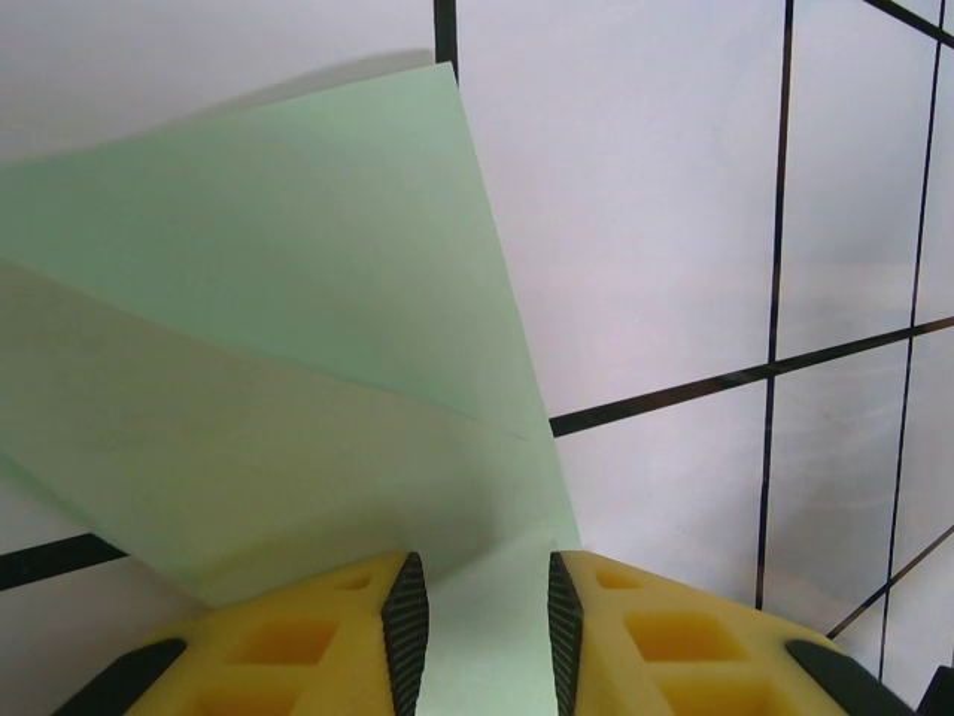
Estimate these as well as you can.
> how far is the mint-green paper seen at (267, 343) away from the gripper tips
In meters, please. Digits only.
0.049
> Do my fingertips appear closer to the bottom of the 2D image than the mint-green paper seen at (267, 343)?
yes
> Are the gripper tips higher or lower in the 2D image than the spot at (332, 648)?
higher
